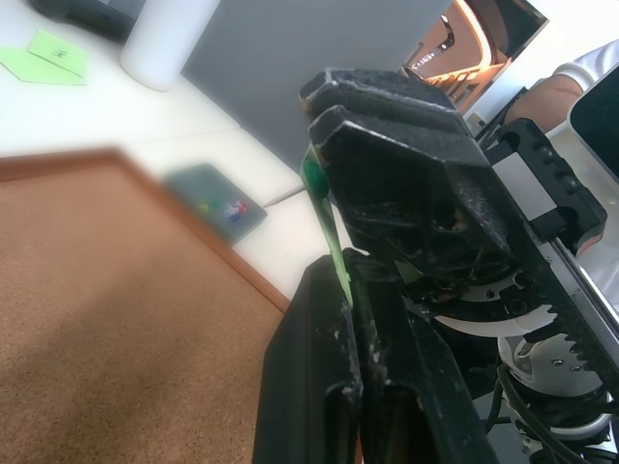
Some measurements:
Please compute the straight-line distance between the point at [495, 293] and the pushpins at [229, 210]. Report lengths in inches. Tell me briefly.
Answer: Estimated: 12.7 in.
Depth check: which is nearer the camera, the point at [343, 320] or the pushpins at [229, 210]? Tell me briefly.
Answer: The point at [343, 320], it seems.
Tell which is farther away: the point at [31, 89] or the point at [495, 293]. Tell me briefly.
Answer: The point at [31, 89].
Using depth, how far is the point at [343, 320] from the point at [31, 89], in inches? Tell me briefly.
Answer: Roughly 15.9 in in a straight line.
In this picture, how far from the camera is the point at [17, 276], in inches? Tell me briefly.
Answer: That's 7.4 in.
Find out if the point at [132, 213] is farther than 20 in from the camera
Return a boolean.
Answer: False
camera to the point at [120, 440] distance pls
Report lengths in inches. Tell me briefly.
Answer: It's roughly 6.5 in from the lens.
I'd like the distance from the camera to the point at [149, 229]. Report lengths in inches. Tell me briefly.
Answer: Somewhere near 11.0 in.
